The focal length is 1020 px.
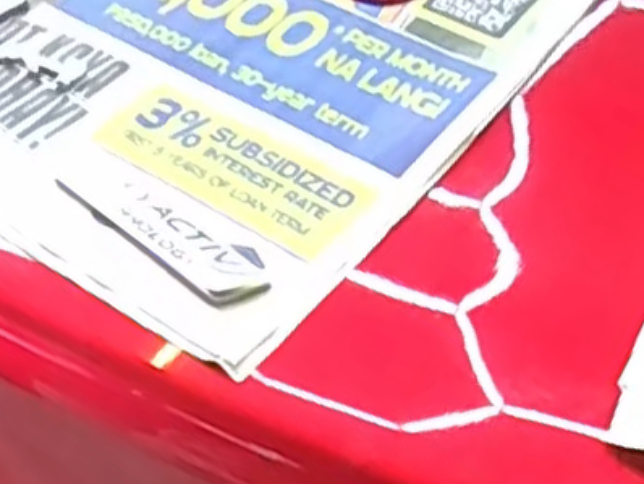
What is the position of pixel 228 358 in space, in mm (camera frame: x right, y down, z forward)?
(-32, 41, 361)

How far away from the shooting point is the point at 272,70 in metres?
0.472

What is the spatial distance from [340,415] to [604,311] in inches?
4.06

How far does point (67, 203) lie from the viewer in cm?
42.4

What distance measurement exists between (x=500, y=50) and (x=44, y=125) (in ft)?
0.686

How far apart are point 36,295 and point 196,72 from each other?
0.469ft

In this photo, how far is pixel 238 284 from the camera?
1.258ft

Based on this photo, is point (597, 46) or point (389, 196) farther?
point (597, 46)

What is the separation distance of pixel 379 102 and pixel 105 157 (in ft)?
0.397

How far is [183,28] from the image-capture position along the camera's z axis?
0.500 m

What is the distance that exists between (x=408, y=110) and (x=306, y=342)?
0.429ft

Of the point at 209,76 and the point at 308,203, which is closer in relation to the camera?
the point at 308,203

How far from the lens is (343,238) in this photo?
39.8 cm

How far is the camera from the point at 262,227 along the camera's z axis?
40.6cm

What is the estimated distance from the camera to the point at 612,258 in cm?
37.8

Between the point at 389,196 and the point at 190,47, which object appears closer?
the point at 389,196

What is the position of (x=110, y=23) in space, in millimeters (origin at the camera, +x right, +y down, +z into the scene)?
(-104, -108, 508)

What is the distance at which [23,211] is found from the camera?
1.382ft

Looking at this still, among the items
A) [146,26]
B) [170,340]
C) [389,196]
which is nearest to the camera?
[170,340]

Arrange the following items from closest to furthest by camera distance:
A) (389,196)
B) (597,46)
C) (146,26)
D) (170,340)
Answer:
(170,340) < (389,196) < (597,46) < (146,26)

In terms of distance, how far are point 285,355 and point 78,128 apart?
165 mm

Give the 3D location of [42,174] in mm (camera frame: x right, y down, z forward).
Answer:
(-118, -29, 439)

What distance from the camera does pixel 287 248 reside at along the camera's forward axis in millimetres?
398
